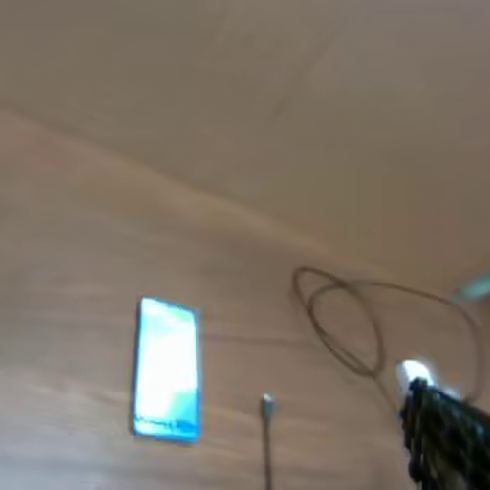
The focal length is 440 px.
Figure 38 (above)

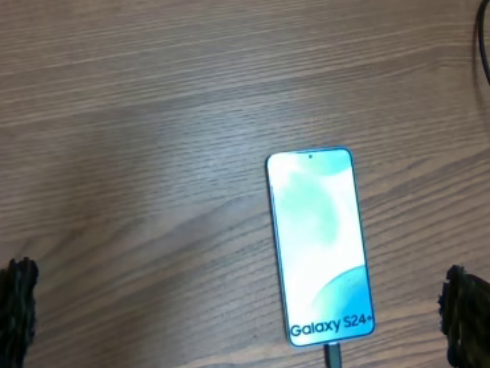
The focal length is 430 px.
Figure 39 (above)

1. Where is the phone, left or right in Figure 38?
left
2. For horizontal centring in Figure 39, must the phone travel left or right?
left
